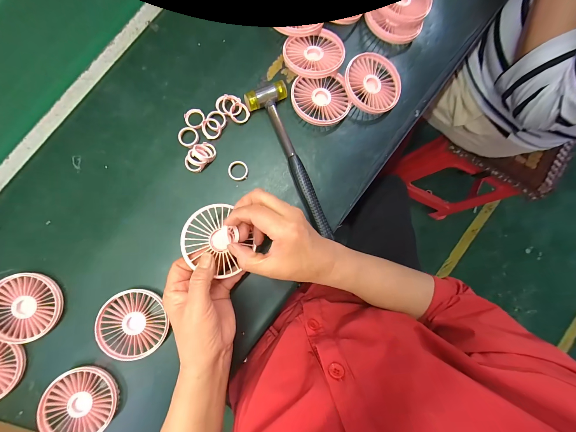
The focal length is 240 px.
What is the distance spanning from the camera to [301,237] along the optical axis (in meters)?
0.239

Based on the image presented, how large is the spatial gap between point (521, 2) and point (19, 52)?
0.860 meters

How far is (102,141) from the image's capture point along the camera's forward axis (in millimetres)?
352

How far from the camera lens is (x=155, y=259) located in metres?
0.343

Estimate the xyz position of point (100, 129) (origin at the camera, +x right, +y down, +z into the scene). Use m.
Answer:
(-0.273, -0.126, 0.353)

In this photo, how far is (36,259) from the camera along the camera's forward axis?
1.105 feet

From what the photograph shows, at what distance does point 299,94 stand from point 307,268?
253mm

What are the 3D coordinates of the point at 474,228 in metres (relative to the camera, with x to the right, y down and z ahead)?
(0.984, 0.067, 1.275)

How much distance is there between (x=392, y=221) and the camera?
599mm

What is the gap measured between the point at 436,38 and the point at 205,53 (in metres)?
0.372

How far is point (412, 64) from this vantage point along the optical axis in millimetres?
384

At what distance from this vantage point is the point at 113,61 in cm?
36.0

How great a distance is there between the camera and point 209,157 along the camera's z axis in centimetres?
34.3

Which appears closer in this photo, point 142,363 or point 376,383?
point 376,383

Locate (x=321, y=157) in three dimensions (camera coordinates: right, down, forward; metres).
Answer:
(0.051, -0.088, 0.366)

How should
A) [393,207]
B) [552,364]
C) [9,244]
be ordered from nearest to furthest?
[552,364], [9,244], [393,207]

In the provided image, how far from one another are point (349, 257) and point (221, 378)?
199mm

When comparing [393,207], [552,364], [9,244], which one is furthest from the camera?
[393,207]

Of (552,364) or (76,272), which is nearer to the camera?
(552,364)

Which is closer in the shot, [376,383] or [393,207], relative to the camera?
[376,383]

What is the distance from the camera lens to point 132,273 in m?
0.338

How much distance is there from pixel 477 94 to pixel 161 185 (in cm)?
66.5

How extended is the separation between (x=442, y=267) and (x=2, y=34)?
1.590 meters
